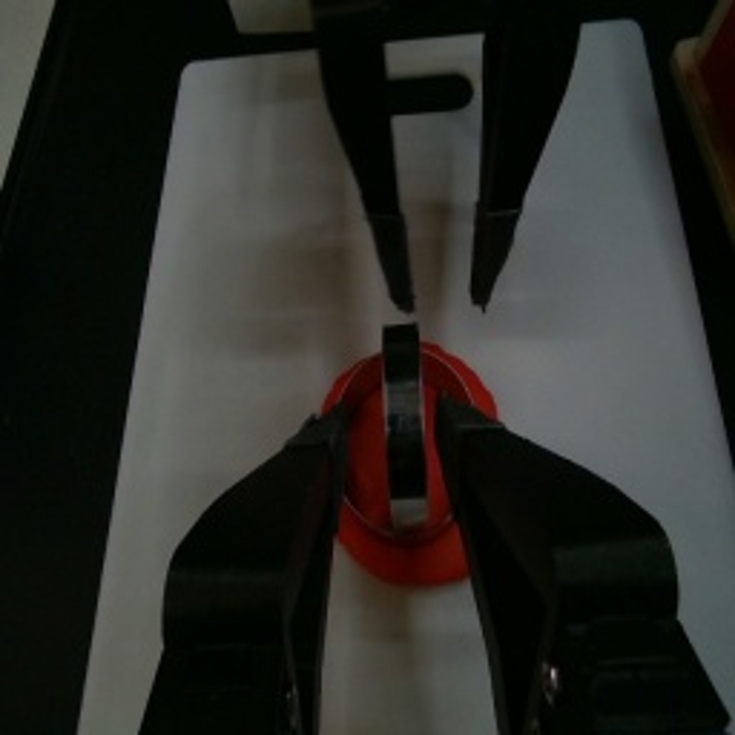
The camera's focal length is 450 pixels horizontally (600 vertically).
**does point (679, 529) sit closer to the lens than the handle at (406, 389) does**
No.

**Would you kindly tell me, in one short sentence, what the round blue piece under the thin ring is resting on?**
The round piece is actually red, and it is resting on a white board.

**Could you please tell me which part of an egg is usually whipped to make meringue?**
The egg white

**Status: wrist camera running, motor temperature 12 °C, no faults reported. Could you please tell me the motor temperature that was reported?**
12 °C

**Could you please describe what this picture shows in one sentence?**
Black gripper fingers reach from the top and bottom of a dim scene towards a thin ring with an upright strip, resting on a flat red round piece on a white board.

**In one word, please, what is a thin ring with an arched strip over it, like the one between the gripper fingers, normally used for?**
Cutting

